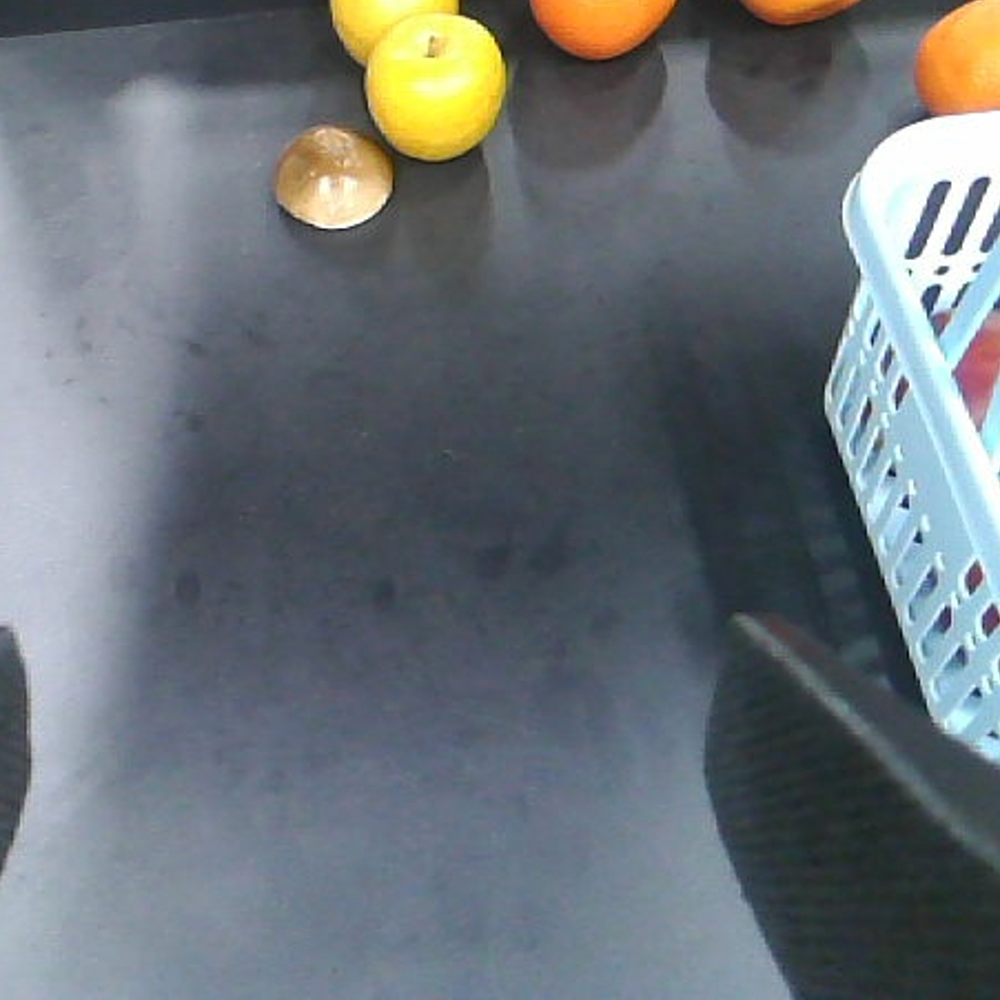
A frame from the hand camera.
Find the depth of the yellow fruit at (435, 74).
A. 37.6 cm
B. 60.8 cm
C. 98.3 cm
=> B
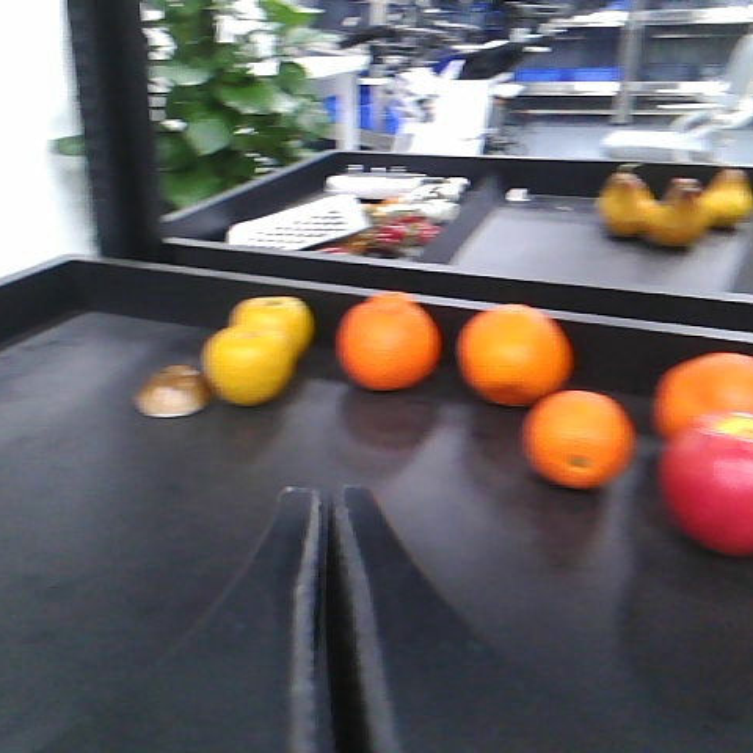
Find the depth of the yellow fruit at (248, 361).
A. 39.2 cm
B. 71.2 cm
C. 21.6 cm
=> B
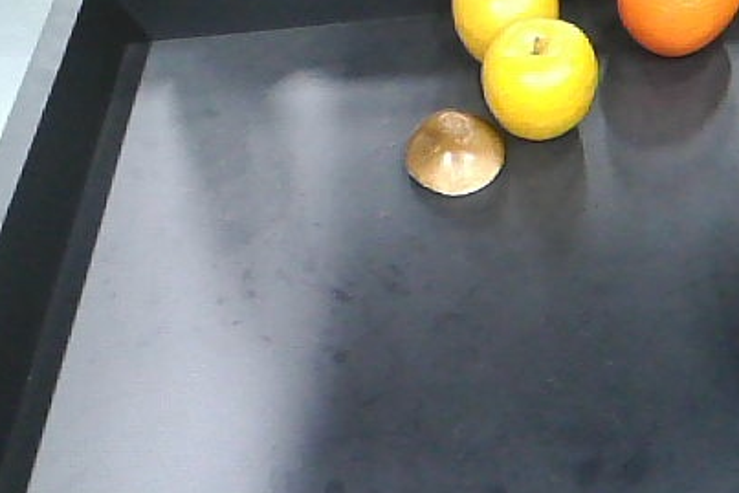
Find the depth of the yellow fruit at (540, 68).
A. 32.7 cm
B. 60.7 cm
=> B
